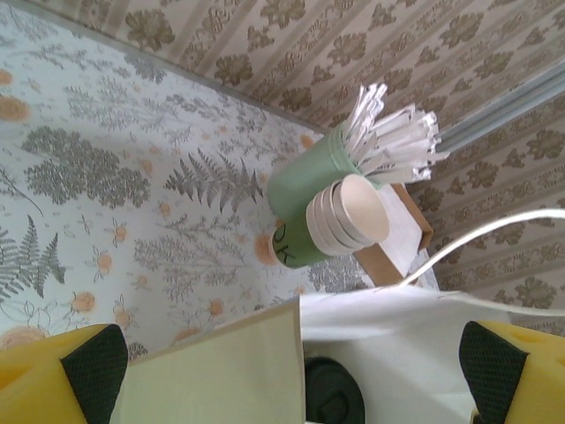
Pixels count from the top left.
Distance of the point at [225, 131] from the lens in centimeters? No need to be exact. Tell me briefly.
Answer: Roughly 54 centimeters.
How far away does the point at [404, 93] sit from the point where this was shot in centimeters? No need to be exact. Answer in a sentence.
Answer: The camera is 70 centimeters from the point at [404, 93].
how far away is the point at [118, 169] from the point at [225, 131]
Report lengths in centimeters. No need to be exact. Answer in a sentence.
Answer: They're about 19 centimeters apart.
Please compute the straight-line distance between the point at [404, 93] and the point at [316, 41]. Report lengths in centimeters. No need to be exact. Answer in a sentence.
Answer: I get 25 centimeters.
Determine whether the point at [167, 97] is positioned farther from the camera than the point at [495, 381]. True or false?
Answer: True.
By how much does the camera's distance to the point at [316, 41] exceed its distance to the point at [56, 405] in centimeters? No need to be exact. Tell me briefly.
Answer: About 49 centimeters.
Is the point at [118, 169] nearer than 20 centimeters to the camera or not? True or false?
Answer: False.
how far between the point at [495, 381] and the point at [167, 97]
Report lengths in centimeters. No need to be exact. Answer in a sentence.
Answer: I get 51 centimeters.
